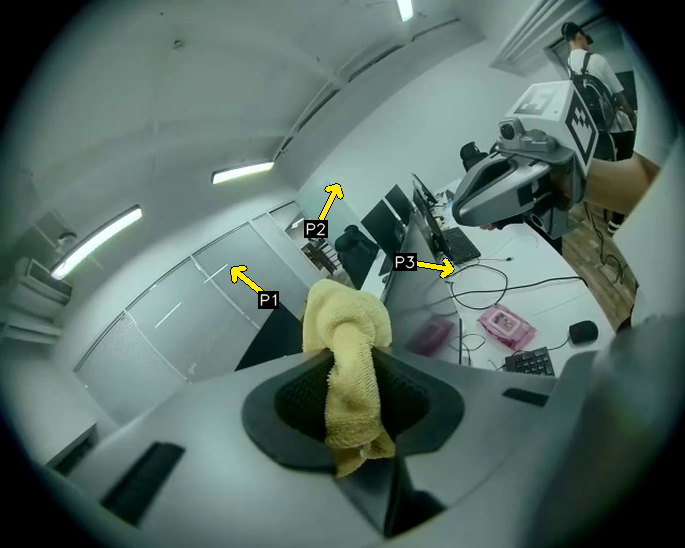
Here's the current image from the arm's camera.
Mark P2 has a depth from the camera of 339 centimeters.
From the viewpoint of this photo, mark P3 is 78 centimeters away.
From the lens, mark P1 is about 223 centimeters away.
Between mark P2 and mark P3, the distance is 330 centimeters.
